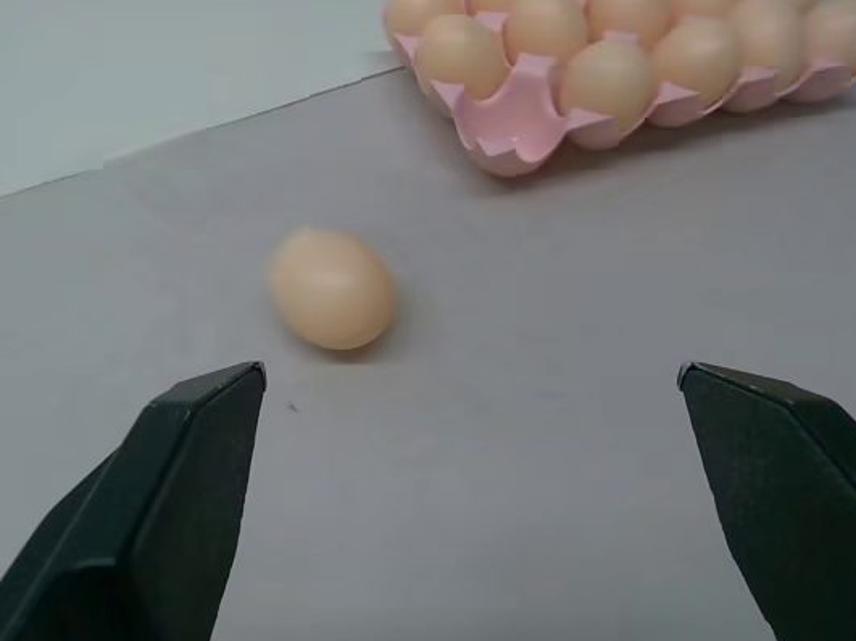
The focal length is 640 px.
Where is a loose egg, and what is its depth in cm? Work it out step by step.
Pixel: (329, 290)
Edge pixels: (282, 241), (378, 336)
Size in pixels = sqrt((378 - 282)^2 + (336 - 241)^2) = 135 px
Physical size: about 4.8 cm
Distance from the camera = focal length * physical size / size in pixels = 640 * 4.8 / 135 = 22.8 cm
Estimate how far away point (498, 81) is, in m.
0.287
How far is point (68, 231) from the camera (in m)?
0.271
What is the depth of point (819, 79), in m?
0.310
